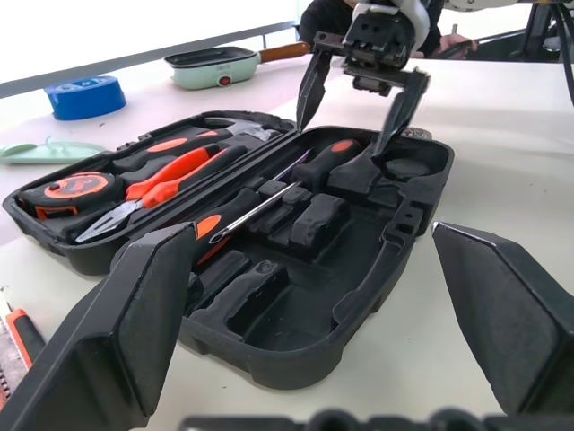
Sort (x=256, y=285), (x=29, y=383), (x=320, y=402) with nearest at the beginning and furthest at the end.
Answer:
1. (x=29, y=383)
2. (x=320, y=402)
3. (x=256, y=285)

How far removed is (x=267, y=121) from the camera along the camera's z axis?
38.6 centimetres

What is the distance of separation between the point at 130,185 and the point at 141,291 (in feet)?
0.781

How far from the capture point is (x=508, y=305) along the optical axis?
69mm

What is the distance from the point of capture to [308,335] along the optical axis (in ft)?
0.540

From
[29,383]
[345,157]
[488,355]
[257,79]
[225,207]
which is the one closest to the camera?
[29,383]

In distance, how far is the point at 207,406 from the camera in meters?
0.146

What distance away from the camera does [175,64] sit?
659 millimetres

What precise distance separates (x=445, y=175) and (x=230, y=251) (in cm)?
16.0

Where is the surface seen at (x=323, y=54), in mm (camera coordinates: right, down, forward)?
(34, -143, 309)

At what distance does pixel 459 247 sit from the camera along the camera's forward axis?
8.9 centimetres

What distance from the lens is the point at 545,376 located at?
6.1 cm

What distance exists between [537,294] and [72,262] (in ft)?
0.757

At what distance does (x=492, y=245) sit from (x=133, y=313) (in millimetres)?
74

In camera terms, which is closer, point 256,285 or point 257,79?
point 256,285

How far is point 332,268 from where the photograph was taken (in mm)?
204

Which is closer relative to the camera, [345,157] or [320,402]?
[320,402]

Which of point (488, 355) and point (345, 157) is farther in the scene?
point (345, 157)

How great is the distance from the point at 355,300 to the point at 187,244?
0.093 m

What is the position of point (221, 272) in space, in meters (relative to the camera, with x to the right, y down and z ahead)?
(-0.035, 0.030, 0.198)

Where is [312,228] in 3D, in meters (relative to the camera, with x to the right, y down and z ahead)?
(0.017, 0.006, 0.215)

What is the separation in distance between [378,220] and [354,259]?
46 mm

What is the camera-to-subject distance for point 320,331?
0.166 meters
